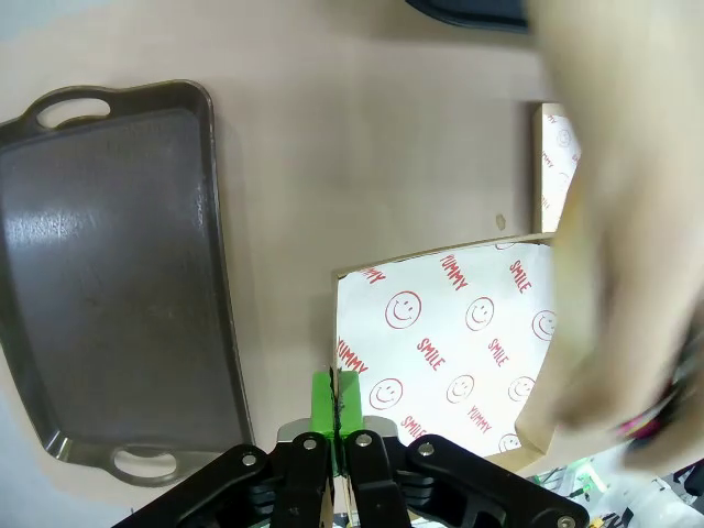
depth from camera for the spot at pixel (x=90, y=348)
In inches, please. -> It's roughly 13.9 in from the lens.
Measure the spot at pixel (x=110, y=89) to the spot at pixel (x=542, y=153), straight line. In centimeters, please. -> 40.4 cm
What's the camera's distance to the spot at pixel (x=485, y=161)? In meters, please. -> It's about 0.352 m away.
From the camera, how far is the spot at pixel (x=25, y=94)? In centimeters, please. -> Its depth is about 27.9 cm.
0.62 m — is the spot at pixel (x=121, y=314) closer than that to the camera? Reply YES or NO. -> YES
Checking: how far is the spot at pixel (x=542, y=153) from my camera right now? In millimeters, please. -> Looks like 353 mm.
